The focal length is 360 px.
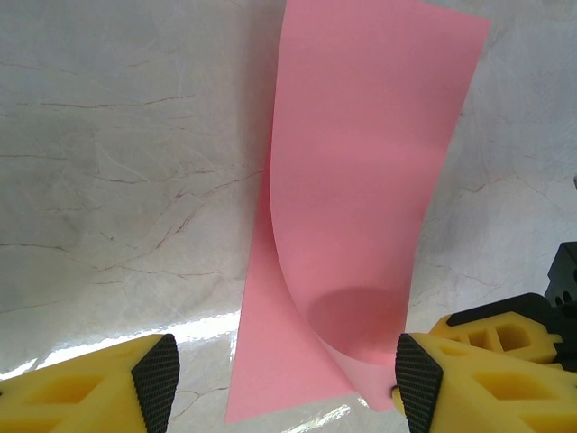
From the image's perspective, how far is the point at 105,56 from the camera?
10.5 centimetres

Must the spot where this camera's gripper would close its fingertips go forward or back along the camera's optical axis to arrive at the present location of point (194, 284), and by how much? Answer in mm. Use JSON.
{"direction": "forward", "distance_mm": 38}

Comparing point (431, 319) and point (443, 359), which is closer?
point (443, 359)

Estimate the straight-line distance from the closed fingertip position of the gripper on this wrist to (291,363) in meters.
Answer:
0.078

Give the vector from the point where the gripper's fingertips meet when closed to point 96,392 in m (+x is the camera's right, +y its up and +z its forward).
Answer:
(-0.034, 0.004, -0.031)

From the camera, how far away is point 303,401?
6.75 inches

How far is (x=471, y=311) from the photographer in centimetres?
15.0

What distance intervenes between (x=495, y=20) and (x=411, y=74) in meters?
0.085

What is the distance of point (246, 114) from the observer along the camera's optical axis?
13.3cm

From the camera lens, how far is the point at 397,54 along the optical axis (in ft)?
0.568

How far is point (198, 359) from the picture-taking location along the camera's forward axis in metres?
0.137

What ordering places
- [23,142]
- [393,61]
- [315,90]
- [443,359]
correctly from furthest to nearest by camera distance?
[393,61] > [315,90] > [23,142] > [443,359]

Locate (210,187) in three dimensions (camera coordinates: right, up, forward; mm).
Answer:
(-27, 11, 129)

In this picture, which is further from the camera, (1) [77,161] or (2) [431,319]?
(2) [431,319]

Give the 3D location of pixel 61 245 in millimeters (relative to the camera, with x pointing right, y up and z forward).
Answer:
(-67, -8, 106)

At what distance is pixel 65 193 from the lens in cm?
10.4

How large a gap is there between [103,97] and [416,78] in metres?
0.151

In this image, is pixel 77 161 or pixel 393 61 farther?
pixel 393 61

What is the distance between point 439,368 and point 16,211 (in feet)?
0.375

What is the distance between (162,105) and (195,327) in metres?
0.081

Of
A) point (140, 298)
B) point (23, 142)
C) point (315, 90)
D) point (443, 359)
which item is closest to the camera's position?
point (443, 359)

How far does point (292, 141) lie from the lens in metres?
0.146

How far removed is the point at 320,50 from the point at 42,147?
0.357 ft

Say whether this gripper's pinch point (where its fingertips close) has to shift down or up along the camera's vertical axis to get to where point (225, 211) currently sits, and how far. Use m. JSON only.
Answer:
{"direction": "up", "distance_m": 0.037}

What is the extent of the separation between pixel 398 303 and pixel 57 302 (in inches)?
6.63

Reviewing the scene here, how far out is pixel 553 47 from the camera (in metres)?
0.259

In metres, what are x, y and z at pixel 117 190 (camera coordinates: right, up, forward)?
(-0.053, 0.009, 0.112)
